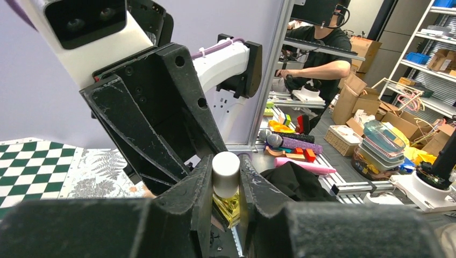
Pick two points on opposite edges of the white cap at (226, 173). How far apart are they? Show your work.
Actual span: about 2.8 cm
Edges: (226, 151), (226, 198)
Span in pixels = 198 - 151 = 47 px
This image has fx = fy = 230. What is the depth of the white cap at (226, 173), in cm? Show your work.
Depth = focal length * actual span / span in pixels = 230 * 2.8 / 47 = 13.7 cm
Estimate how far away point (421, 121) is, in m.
2.84
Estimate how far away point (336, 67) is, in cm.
130.4
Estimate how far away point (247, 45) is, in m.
0.45
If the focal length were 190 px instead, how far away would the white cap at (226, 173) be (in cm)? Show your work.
Depth = focal length * actual span / span in pixels = 190 * 2.8 / 47 = 11.3 cm
